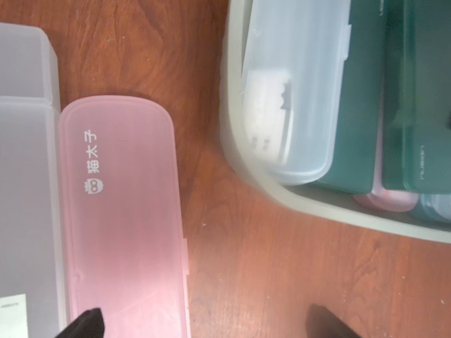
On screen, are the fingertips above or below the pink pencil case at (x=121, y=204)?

Below.

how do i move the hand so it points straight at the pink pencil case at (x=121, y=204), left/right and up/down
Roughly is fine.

Left by 2 in and up by 1 in.

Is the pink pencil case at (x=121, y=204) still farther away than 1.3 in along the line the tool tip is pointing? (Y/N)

Y.

